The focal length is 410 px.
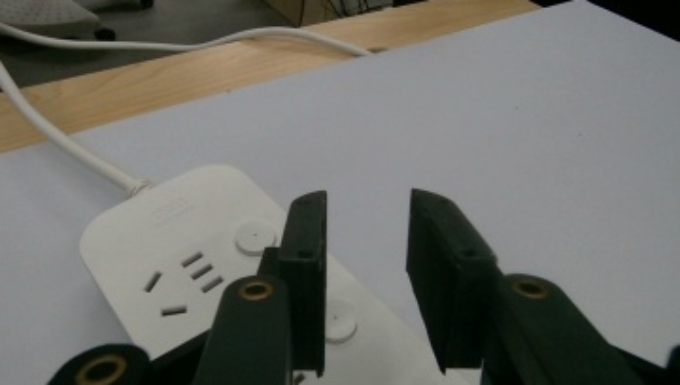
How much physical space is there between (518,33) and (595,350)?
1.199 ft

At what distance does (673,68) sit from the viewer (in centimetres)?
34.5

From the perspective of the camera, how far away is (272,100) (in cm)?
25.8

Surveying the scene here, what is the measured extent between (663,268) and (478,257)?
0.182 meters

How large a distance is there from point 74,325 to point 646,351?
22.5 centimetres

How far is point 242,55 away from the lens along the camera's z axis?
332 millimetres

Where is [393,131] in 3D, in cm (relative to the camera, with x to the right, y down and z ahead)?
(3.2, -3.7, 25.1)

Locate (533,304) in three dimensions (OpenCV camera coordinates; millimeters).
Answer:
(31, 18, 66)

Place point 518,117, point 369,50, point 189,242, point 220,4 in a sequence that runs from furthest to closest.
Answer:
point 220,4, point 369,50, point 518,117, point 189,242

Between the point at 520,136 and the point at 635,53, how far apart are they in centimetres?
19.0

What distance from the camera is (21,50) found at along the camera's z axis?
1.385m

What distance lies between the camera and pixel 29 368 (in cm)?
13.7

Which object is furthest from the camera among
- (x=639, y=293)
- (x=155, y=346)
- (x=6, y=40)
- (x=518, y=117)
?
(x=6, y=40)

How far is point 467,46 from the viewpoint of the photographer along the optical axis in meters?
0.337

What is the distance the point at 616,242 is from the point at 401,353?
0.147m

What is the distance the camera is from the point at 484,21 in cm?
41.9

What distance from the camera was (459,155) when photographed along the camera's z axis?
24.2cm

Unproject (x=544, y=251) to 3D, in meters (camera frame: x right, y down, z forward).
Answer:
(0.098, 0.029, 0.198)

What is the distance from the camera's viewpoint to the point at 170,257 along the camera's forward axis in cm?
13.7

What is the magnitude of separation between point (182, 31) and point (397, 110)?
1.557m

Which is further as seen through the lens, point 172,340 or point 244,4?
point 244,4

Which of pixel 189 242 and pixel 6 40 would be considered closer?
pixel 189 242

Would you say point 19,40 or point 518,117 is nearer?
point 518,117
